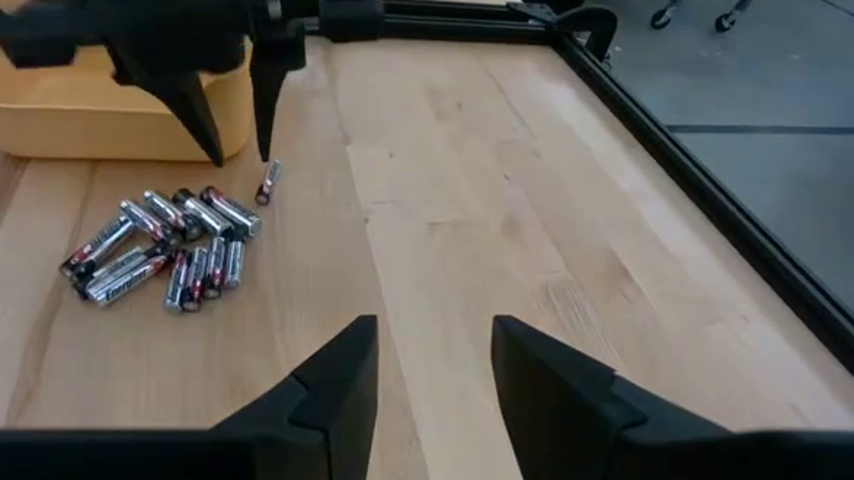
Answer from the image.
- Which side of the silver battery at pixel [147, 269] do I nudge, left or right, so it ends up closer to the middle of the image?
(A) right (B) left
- B
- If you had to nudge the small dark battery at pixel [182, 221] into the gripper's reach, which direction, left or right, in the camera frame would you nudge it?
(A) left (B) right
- B
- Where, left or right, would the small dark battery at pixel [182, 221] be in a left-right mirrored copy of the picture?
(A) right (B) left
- A
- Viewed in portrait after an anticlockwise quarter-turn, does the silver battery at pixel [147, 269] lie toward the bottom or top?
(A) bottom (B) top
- A
